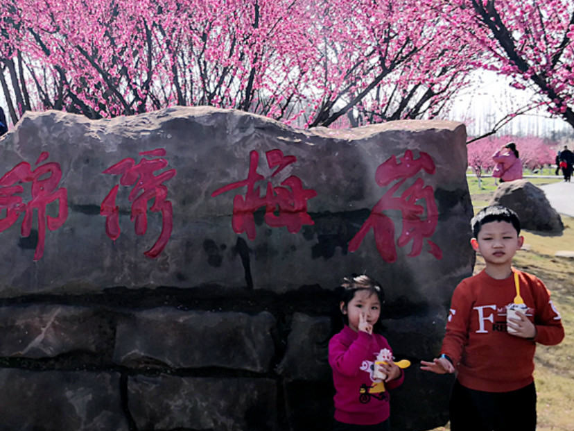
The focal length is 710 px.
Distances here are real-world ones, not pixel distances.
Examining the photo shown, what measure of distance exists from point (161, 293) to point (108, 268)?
0.32 metres

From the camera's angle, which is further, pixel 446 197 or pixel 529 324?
pixel 446 197

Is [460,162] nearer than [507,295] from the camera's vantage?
No

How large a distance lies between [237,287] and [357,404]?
0.90 metres

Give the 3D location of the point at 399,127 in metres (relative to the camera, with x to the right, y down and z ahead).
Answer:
(0.61, -0.48, 3.93)

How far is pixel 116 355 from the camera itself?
3.81 meters

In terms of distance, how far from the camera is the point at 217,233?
3.83 meters

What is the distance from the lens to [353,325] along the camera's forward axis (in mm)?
3410

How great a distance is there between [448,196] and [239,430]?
5.54 feet

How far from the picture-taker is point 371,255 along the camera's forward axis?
12.6 ft

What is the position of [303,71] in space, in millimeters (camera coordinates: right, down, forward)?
(189, -1748, 8634)

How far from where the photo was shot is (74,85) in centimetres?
908

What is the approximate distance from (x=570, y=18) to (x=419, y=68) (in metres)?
4.10

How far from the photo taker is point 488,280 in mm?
3385

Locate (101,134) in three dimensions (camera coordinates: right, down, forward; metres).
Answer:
(-1.04, -0.45, 3.90)

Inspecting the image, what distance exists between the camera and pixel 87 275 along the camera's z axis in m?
3.80

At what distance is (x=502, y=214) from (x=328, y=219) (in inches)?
35.8

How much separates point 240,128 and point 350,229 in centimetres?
81

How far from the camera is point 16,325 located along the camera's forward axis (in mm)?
3794

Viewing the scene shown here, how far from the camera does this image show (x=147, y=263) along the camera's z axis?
3815mm
